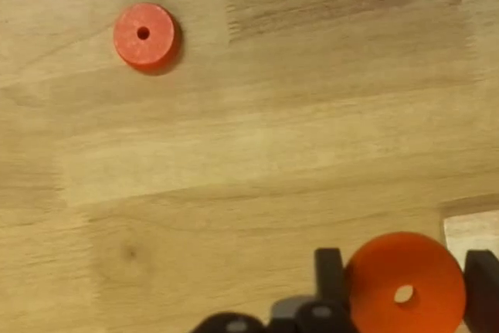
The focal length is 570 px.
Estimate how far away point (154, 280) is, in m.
0.323
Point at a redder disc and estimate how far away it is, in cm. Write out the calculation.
Location: (156, 49)
Edge pixels: (147, 2), (147, 73)
Size in pixels = 73 − 2 = 71 px
Physical size ≈ 3.9 cm
Depth = focal length × physical size / size in pixels = 570 × 3.9 / 71 = 31.3 cm
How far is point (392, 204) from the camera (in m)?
0.312
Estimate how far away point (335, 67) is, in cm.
31.7
